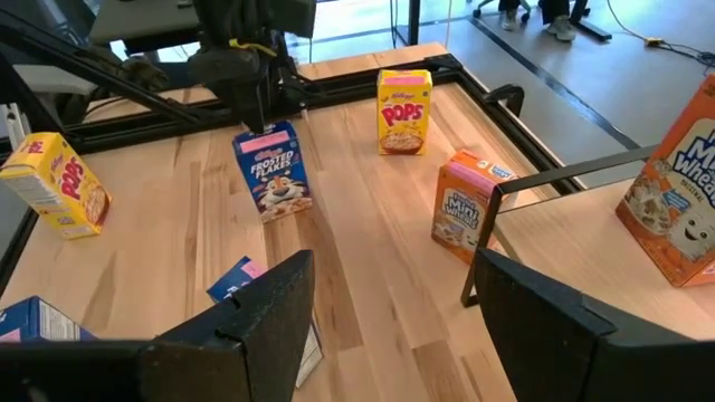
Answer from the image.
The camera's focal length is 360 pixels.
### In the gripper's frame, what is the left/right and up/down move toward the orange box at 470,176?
3.7 inches right, then 1.9 inches down

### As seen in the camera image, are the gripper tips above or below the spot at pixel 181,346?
Above

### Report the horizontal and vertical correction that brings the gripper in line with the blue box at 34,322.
10.5 inches left, then 5.1 inches down

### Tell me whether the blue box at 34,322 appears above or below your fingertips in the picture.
Below

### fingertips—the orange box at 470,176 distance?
10.7 inches

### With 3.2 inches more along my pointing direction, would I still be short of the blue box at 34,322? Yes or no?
Yes

